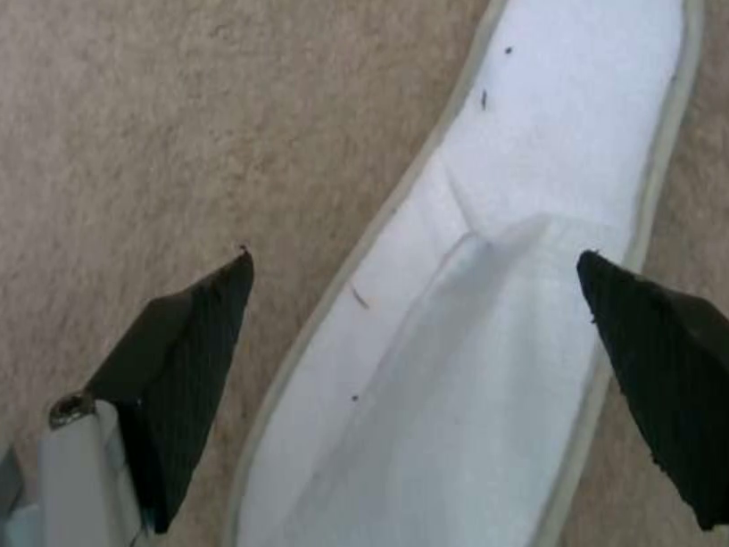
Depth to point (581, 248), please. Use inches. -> Point (581, 248) sits about 5.9 inches away.
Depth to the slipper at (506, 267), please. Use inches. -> The slipper at (506, 267) sits about 5.9 inches away.
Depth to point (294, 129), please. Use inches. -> Point (294, 129) sits about 8.3 inches away.
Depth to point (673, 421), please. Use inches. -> Point (673, 421) sits about 3.4 inches away.
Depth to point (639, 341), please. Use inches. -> Point (639, 341) sits about 3.8 inches away.
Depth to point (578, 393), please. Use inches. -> Point (578, 393) sits about 5.5 inches away.
